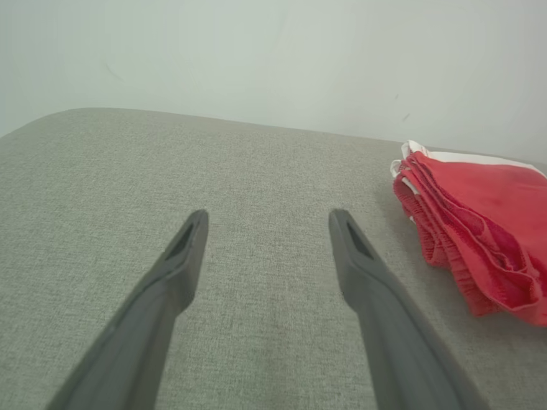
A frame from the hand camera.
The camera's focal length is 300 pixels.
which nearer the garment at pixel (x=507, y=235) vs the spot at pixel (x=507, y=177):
The garment at pixel (x=507, y=235)
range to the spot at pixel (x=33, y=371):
14.7 cm
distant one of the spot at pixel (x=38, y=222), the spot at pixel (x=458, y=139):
The spot at pixel (x=458, y=139)
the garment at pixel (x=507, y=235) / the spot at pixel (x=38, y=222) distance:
33.2 cm
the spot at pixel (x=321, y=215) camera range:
26.6 cm
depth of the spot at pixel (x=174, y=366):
15.9 cm
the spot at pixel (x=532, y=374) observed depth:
17.7 cm
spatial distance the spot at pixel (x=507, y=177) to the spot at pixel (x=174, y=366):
30.3 cm
